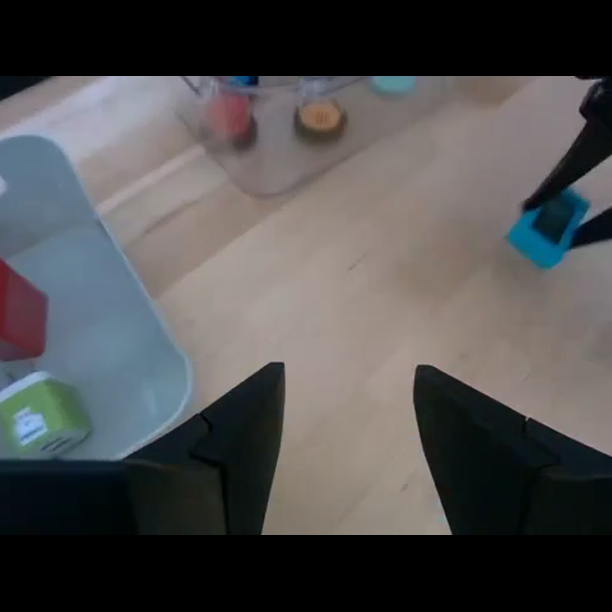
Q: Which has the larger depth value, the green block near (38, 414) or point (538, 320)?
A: point (538, 320)
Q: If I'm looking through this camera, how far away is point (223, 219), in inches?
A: about 12.5 in
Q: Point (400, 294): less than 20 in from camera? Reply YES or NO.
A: YES
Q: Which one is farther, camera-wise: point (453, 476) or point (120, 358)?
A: point (120, 358)
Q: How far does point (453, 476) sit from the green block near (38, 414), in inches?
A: about 8.7 in
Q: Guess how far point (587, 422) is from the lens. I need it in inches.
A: about 10.6 in
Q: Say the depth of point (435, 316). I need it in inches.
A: about 11.6 in
